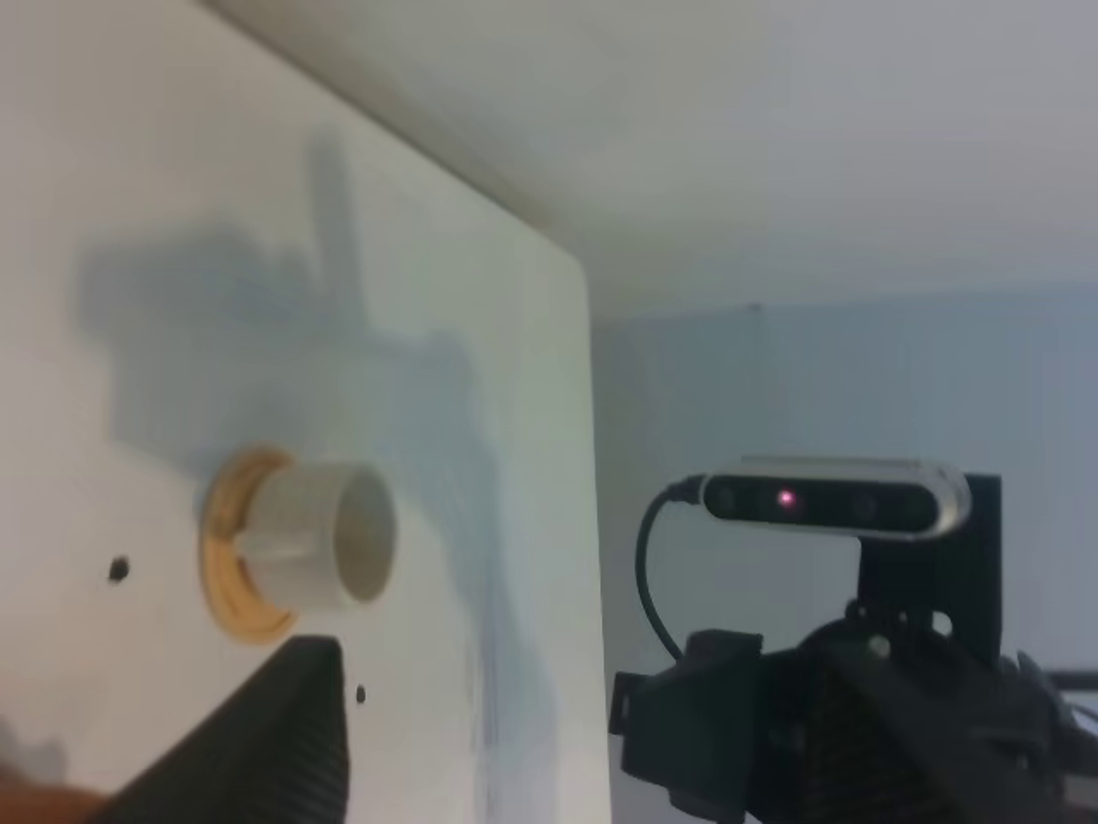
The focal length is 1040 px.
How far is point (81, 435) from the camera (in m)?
0.29
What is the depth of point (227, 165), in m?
0.36
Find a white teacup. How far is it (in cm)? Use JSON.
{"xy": [318, 539], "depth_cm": 36.4}
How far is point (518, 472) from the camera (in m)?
0.61
